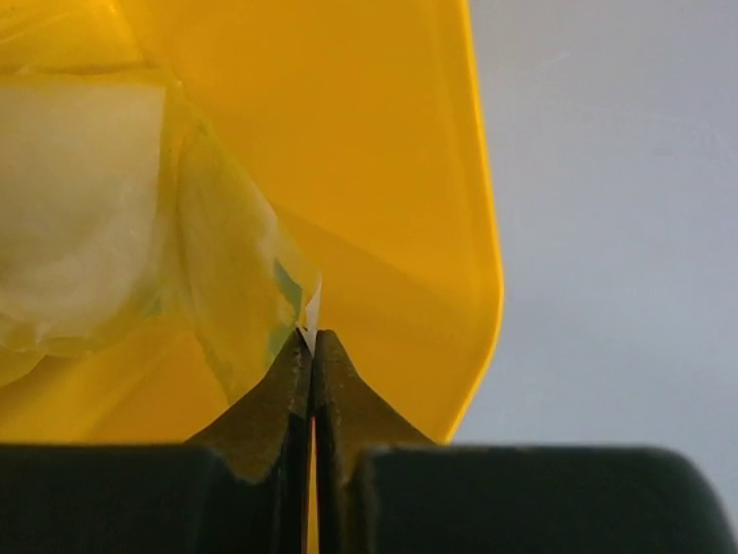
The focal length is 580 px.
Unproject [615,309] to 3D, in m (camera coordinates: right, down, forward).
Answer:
(0.135, 0.018, 0.334)

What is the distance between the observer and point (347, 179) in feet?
0.665

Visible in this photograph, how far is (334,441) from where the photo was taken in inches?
3.09

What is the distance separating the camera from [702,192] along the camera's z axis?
0.272 metres

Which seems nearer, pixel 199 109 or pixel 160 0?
pixel 160 0

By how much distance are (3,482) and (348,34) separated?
0.156m

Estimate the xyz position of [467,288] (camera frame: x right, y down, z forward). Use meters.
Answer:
(0.033, 0.004, 0.206)

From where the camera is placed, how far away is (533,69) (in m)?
0.274

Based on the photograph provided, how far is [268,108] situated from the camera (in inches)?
7.79

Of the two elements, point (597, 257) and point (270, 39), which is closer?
point (270, 39)

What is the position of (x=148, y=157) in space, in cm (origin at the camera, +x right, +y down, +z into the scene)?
(-7.1, -3.8, 18.0)

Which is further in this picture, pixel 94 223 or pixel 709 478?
pixel 709 478

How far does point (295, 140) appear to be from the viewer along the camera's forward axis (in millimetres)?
203

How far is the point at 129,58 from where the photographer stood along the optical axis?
199 millimetres

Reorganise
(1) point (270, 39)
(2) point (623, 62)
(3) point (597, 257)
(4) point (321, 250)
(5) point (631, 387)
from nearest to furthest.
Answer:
(1) point (270, 39) → (4) point (321, 250) → (2) point (623, 62) → (3) point (597, 257) → (5) point (631, 387)

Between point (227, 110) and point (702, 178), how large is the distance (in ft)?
0.680

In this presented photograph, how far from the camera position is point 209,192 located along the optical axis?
0.576 feet

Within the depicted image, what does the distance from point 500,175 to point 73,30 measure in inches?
8.53

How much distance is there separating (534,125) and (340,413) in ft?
0.781

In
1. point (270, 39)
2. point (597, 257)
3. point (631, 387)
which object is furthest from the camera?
point (631, 387)

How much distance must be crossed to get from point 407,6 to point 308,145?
6.4 centimetres

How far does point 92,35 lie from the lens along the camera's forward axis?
0.186m

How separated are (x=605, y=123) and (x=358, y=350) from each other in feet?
0.527
